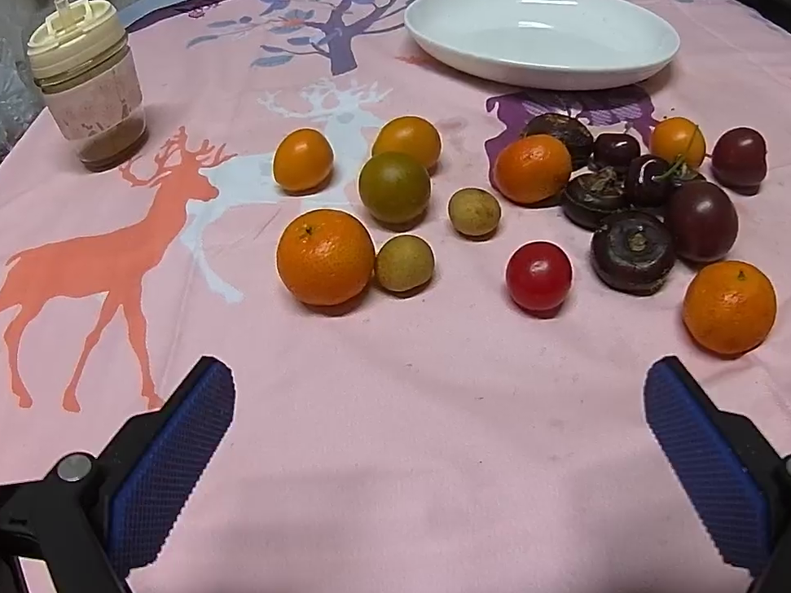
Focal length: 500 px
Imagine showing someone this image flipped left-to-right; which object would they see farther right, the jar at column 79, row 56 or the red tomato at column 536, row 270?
The jar.
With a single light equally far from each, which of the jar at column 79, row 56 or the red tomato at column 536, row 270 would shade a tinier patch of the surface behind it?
The red tomato.
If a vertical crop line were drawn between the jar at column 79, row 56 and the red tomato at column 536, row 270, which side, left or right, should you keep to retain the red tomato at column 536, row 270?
Right.
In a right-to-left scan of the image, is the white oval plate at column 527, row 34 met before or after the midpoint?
Before.
